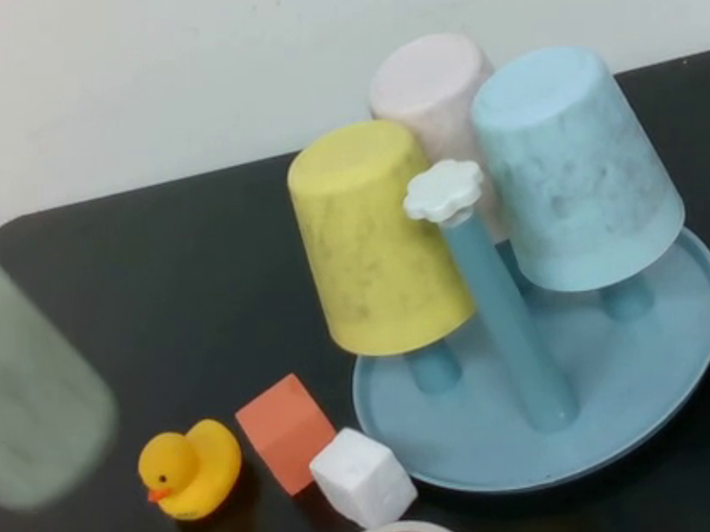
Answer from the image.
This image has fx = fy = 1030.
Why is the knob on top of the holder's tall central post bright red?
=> The knob isn't red; it is white.
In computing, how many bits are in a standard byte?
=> Eight bits
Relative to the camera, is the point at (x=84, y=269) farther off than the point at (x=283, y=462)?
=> yes
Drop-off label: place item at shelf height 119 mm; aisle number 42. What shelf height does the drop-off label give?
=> 119 mm
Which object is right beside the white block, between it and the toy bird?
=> An orange block is next to the white block, on the side toward the toy bird.
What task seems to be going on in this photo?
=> Cups seem to be being placed upside down on a round holder, or taken off it.
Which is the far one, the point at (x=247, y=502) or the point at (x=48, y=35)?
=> point at (x=48, y=35)
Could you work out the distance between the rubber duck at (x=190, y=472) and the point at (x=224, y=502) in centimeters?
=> 2.6
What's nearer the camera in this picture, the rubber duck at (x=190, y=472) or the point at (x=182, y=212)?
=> rubber duck at (x=190, y=472)
